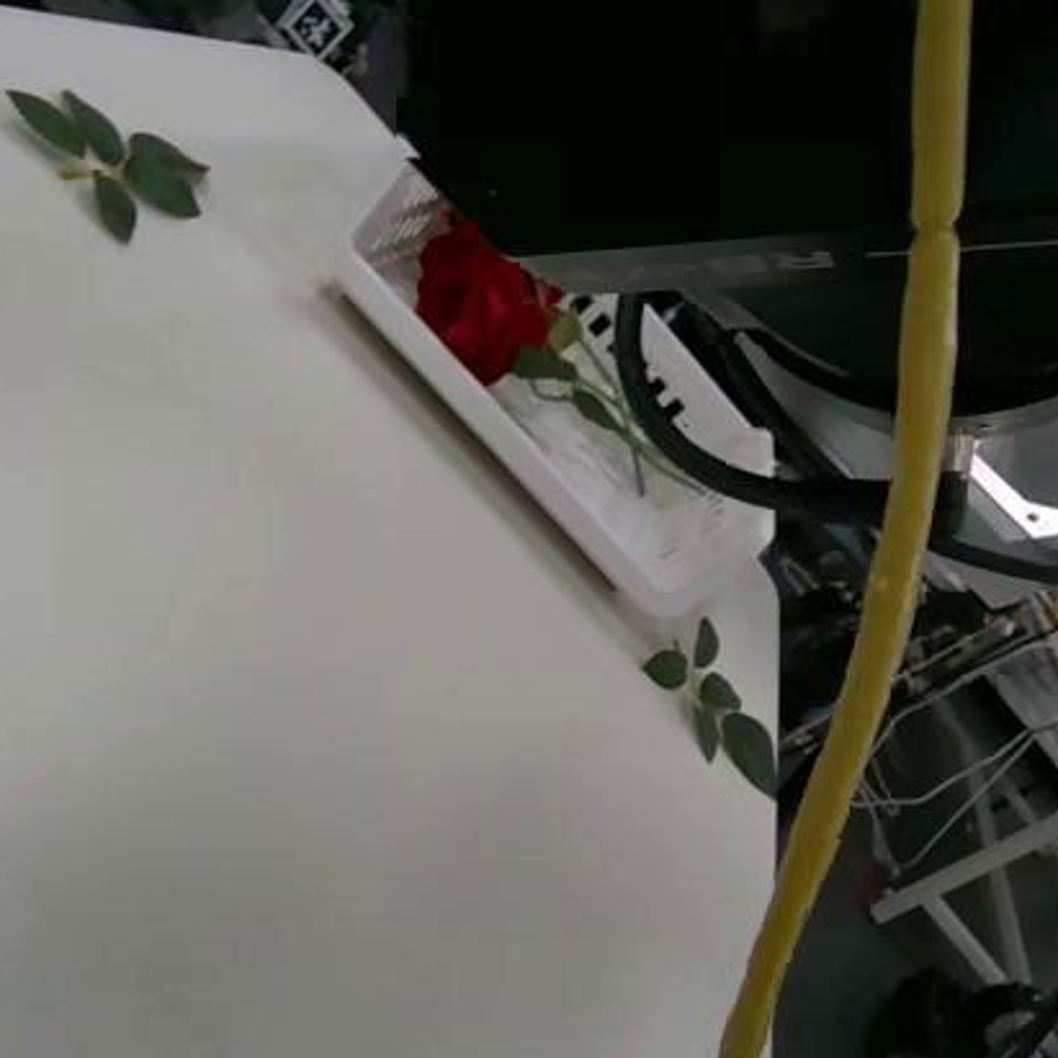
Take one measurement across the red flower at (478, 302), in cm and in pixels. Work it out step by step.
Physical span: about 10.9 cm
Opposite edges: (421, 254), (527, 344)
Apparent span = sqrt((527 - 421)^2 + (344 - 254)^2) = 139 px
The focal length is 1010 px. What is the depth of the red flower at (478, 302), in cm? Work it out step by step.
Depth = focal length * physical span / apparent span = 1010 * 10.9 / 139 = 79.2 cm
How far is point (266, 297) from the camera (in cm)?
62.5
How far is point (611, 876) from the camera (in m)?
0.537
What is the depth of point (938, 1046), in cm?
226.4
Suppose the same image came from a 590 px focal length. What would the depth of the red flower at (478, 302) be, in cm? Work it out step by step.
Depth = focal length * physical span / apparent span = 590 * 10.9 / 139 = 46.3 cm
